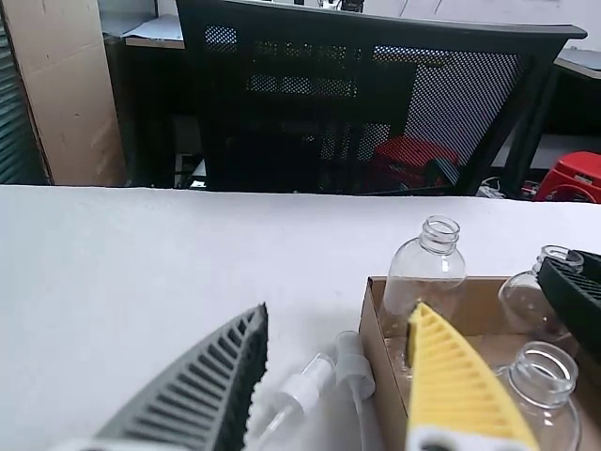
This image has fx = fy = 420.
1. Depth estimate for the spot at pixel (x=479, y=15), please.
209.8 centimeters from the camera.
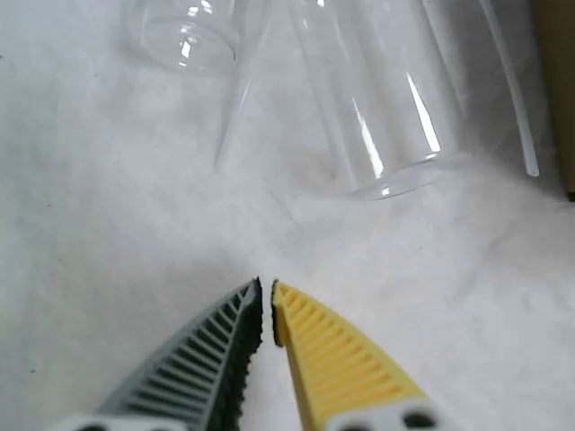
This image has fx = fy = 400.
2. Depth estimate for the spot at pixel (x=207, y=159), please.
18.6 centimeters from the camera.
